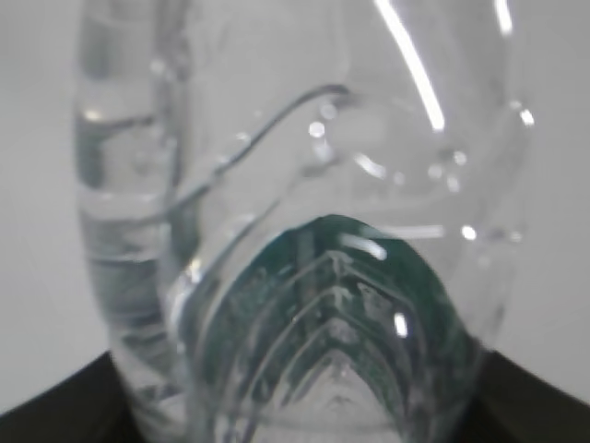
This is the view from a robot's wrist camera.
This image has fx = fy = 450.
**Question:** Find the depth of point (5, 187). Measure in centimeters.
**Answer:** Approximately 38.3 cm.

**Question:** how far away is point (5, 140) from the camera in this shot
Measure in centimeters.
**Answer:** Depth: 37.7 cm.

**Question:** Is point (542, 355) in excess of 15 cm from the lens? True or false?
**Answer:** true

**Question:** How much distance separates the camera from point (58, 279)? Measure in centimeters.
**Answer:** I'd say 45.1 cm.

